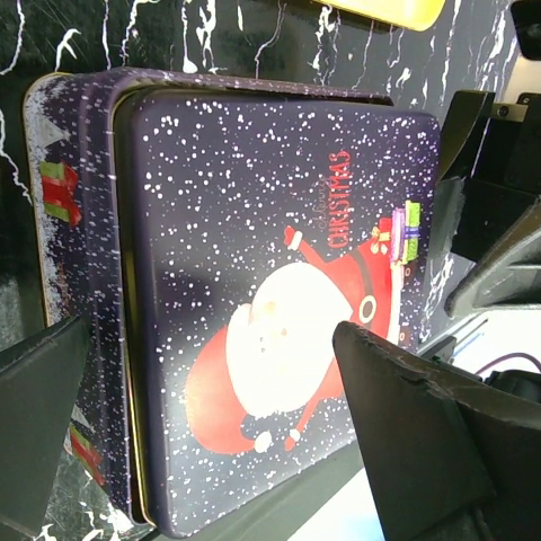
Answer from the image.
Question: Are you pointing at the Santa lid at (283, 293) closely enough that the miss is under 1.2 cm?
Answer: No

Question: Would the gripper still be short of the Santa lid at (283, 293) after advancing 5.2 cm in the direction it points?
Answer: No

